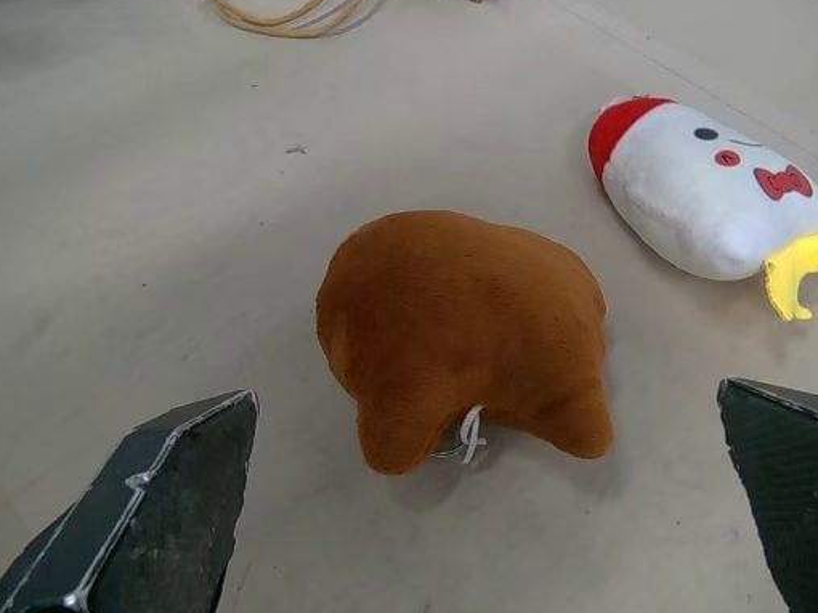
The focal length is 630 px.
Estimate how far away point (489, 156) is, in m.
0.284
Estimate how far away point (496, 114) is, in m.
0.302
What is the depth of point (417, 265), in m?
0.183
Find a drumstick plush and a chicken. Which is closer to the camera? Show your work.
Drumstick plush: pixel (462, 337), depth ~ 18.0 cm
Chicken: pixel (709, 191), depth ~ 22.6 cm
Comparison: 18.0 < 22.6
Closer to the camera: drumstick plush
